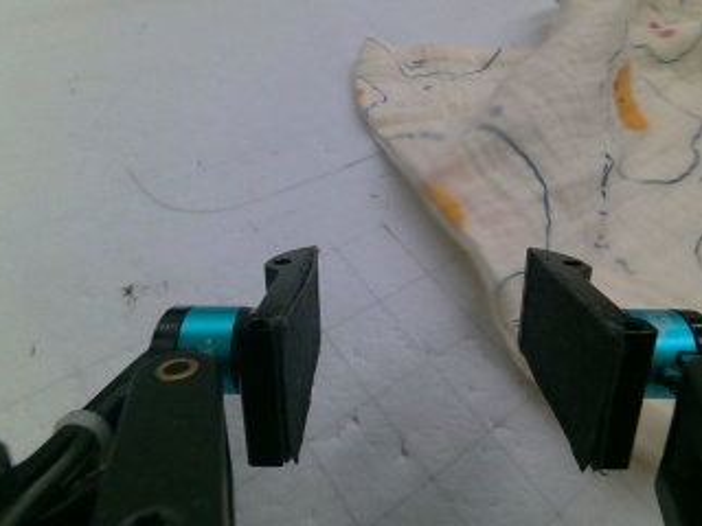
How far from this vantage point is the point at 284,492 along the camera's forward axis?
11.0cm

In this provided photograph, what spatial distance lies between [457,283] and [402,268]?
0.060 feet

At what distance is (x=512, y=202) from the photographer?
17.1 cm

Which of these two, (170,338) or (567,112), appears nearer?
(170,338)

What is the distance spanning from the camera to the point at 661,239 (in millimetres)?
171

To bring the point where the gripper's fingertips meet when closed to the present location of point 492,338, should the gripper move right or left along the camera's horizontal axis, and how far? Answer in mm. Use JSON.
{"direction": "right", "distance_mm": 27}

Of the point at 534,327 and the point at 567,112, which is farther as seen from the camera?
the point at 567,112

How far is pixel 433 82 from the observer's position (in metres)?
0.228

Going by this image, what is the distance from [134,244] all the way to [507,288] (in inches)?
4.63

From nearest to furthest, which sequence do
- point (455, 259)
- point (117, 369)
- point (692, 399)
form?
point (692, 399)
point (117, 369)
point (455, 259)

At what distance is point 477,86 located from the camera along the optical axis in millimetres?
224

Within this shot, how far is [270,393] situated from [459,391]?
0.070 meters

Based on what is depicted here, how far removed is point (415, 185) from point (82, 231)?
11.4 centimetres

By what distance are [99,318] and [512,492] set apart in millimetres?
119

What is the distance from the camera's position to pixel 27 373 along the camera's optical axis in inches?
4.94

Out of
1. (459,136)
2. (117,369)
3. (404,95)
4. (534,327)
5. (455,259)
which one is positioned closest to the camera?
(534,327)

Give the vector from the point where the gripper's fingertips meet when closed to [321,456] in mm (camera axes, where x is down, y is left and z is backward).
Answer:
(40, 23, -3)

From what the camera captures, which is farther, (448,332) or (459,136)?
(459,136)

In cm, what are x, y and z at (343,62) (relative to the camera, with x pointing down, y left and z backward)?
(-9.9, 0.4, -23.4)

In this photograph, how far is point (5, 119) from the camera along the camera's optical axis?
7.48 inches

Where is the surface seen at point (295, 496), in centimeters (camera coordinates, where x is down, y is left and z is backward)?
(5.4, 1.3, -11.0)

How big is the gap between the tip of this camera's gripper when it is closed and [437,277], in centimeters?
4.2

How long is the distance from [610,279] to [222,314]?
13.3cm

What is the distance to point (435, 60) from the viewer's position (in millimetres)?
243

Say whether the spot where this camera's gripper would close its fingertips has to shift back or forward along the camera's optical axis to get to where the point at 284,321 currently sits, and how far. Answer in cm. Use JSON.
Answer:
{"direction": "back", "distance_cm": 3.8}

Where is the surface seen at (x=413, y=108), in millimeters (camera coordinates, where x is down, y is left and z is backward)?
(-69, -28, -213)

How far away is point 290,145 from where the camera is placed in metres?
0.191
